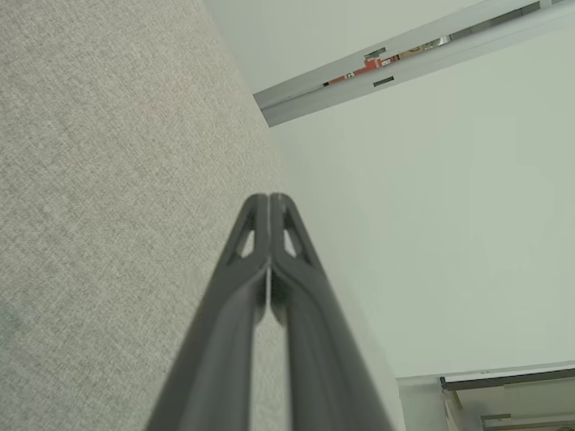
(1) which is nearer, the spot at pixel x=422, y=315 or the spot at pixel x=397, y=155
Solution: The spot at pixel x=397, y=155.
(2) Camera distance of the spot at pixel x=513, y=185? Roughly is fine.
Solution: Approx. 0.80 m.
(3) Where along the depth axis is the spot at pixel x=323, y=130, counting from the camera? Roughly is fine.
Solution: Approx. 0.76 m.
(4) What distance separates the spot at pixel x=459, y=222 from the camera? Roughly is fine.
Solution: Approx. 0.87 m.
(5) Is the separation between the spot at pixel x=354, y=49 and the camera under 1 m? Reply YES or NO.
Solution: YES.
